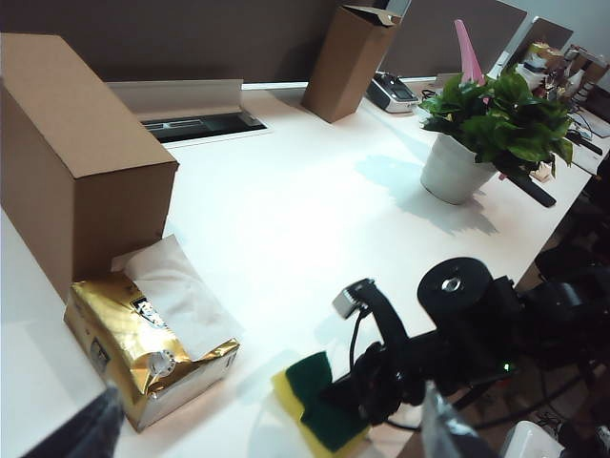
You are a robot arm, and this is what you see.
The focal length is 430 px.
Q: how far the sponge from gripper fingers
Give it in millimeters. Roughly is fine. Write numbers in words.
A: Three hundred seventy-nine millimetres
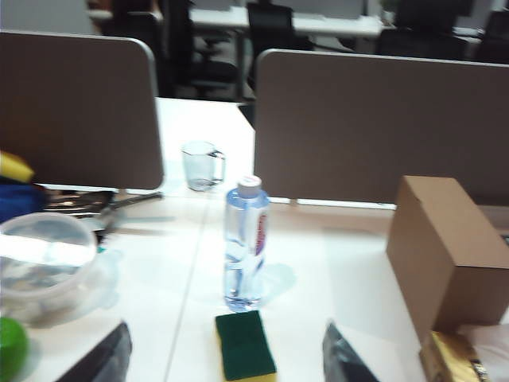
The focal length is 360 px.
Q: how far the sponge at <244, 348> from gripper fingers
Give it in millimeters. Roughly is fine. Write numbers in words.
A: Four hundred forty-two millimetres
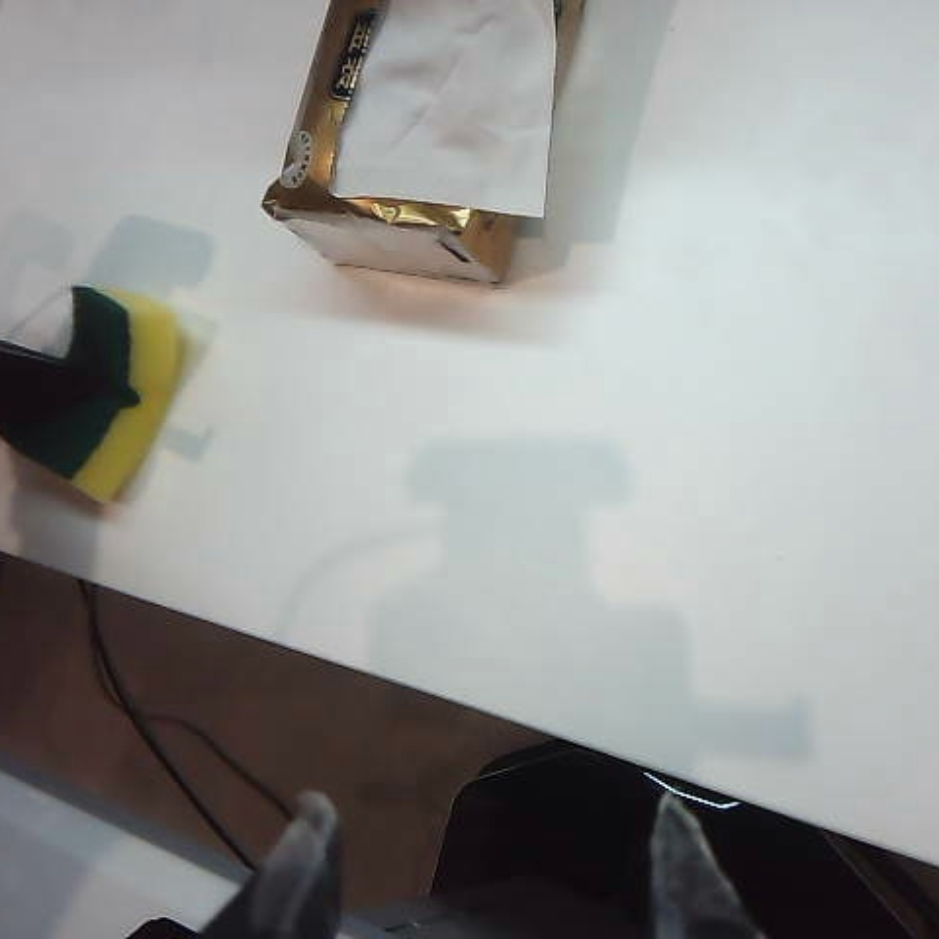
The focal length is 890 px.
Q: how far the sponge from gripper fingers
Give it in millimeters. Roughly is fine. Write numbers in words.
A: Four hundred thirty-seven millimetres
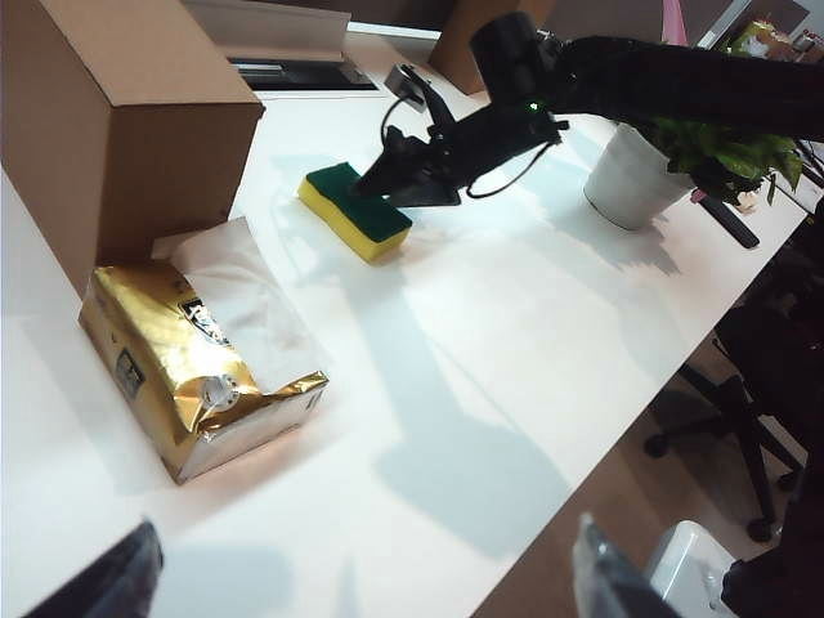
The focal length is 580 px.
Q: how far the tissue pack from gripper fingers
Give it in millimeters. Roughly is fine. Write numbers in words.
A: Two hundred eighty millimetres
